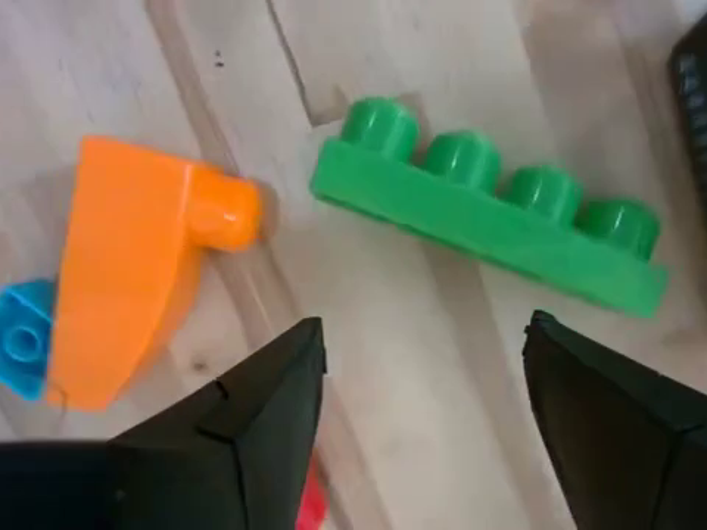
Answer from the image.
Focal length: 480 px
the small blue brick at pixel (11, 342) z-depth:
18.4cm.
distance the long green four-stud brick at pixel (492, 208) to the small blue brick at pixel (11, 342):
18.0cm.
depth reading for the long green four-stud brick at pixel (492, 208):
15.6cm.
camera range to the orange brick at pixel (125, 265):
16.7cm.
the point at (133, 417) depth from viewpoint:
20.9cm.
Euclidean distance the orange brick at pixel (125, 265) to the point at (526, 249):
13.5cm.
